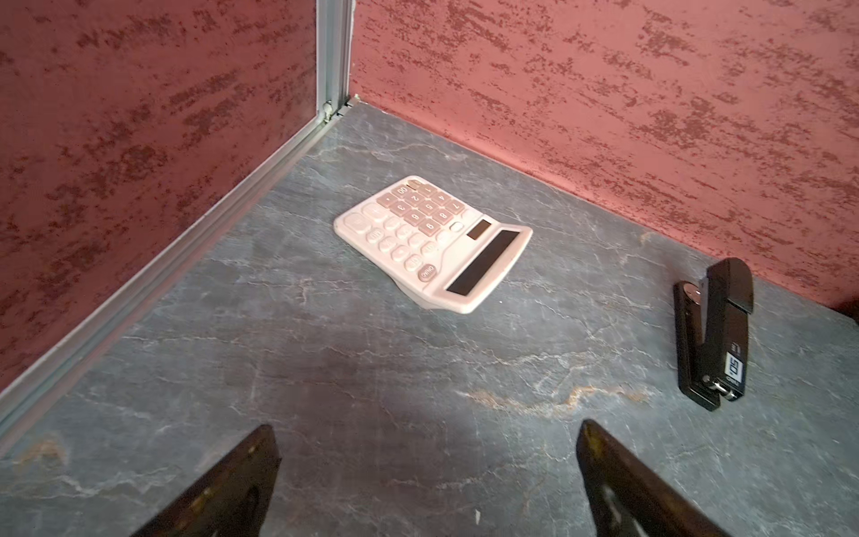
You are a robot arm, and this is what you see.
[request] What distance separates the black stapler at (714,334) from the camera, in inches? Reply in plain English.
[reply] In this image, the depth of the black stapler at (714,334) is roughly 10.9 inches.
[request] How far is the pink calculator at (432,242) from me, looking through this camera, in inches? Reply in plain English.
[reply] Looking through the camera, the pink calculator at (432,242) is about 10.2 inches away.
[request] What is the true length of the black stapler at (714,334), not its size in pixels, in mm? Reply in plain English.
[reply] Measured end to end, the black stapler at (714,334) is approximately 139 millimetres.
